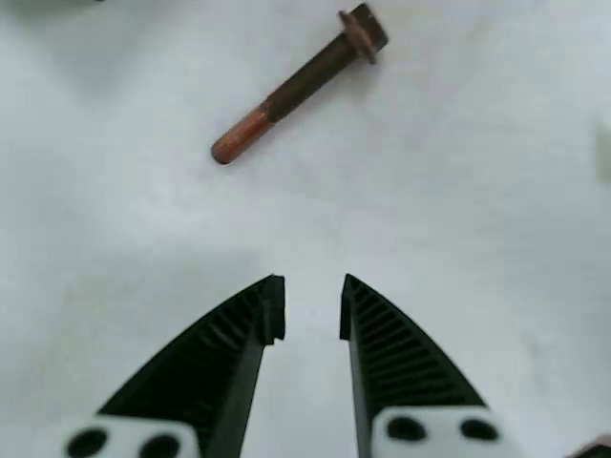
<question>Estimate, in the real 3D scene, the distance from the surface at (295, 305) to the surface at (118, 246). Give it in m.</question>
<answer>0.083 m</answer>
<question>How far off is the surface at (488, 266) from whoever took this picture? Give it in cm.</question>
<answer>17.4 cm</answer>
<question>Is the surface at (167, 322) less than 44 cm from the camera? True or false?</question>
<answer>True</answer>
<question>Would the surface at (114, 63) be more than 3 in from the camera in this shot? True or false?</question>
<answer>True</answer>
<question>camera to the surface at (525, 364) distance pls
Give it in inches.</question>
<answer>7.3 in</answer>
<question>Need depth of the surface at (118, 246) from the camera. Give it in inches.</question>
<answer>7.6 in</answer>
